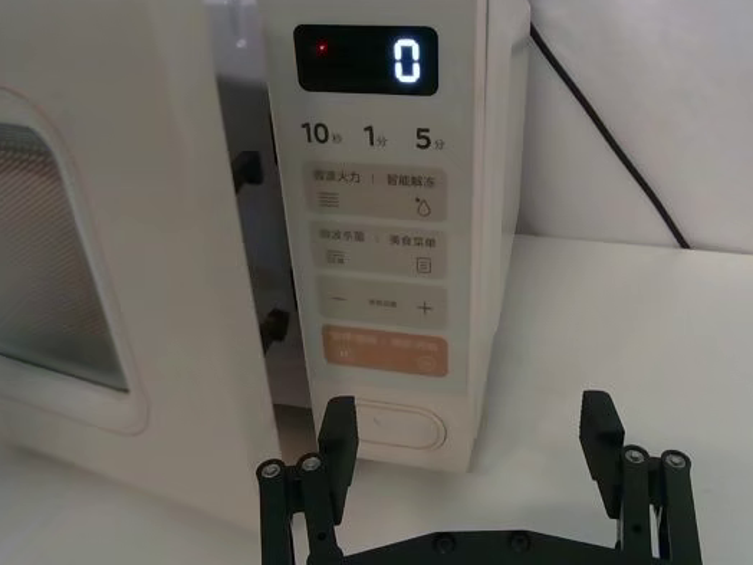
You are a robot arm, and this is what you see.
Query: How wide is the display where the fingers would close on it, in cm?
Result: 2.3 cm
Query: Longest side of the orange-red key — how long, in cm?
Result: 5.8 cm
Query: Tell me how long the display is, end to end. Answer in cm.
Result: 5.2 cm
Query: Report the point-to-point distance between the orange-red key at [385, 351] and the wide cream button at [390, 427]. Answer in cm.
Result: 4.8 cm
